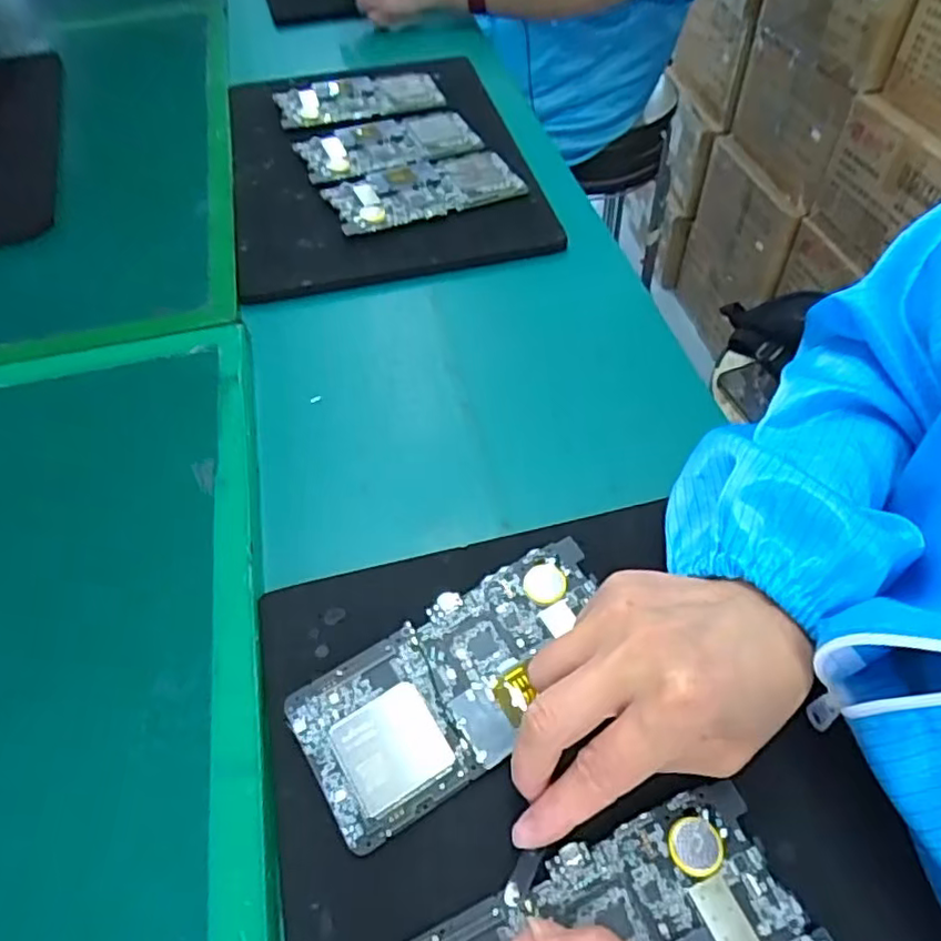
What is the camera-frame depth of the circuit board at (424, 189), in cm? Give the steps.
Edges: (334, 212), (512, 170)
True span across the view ~ 14.9 cm
Apparent span = sqrt((512 - 334)**2 + (212 - 170)**2) = 183 px
Focal length ~ 670 px
Depth = focal length * true span / apparent span = 670 * 14.9 / 183 = 54.6 cm
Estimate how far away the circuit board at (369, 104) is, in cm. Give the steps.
Edges: (278, 111), (437, 85)
True span across the view ~ 15.4 cm
Apparent span = sqrt((437 - 278)**2 + (111 - 85)**2) = 161 px
Depth = focal length * true span / apparent span = 670 * 15.4 / 161 = 64.1 cm
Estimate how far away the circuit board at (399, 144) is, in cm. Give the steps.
Edges: (302, 162), (468, 124)
True span across the view ~ 14.9 cm
Apparent span = sqrt((468 - 302)**2 + (162 - 124)**2) = 170 px
Depth = focal length * true span / apparent span = 670 * 14.9 / 170 = 58.7 cm
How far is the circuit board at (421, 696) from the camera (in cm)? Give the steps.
Edges: (313, 776), (596, 588)
True span across the view ~ 15.3 cm
Apparent span = sqrt((596 - 313)**2 + (776 - 588)**2) = 340 px
Depth = focal length * true span / apparent span = 670 * 15.3 / 340 = 30.1 cm
